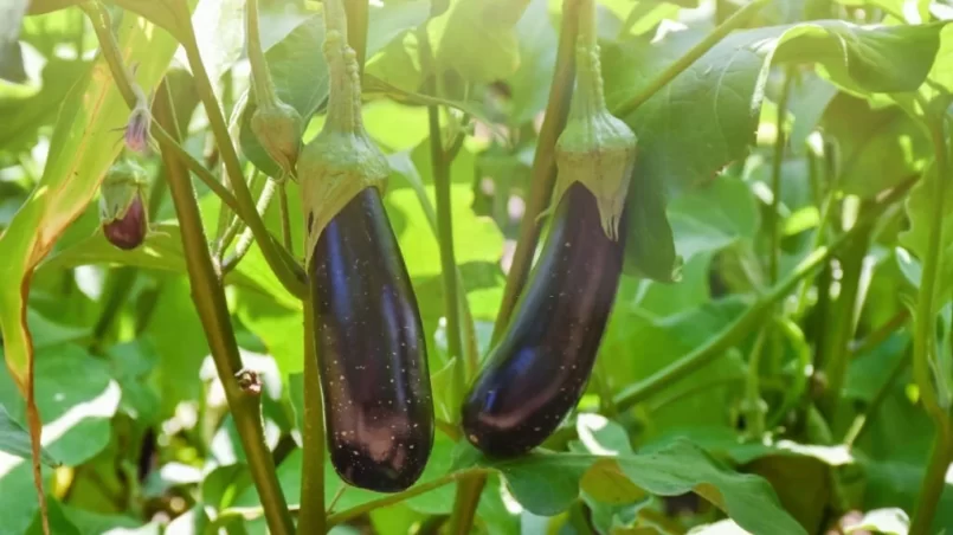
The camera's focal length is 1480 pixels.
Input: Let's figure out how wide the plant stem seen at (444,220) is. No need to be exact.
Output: Approximately 9 millimeters
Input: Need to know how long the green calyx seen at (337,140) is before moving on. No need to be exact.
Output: Approximately 128 millimeters
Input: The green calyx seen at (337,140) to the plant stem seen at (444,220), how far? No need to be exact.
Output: Approximately 212 millimeters
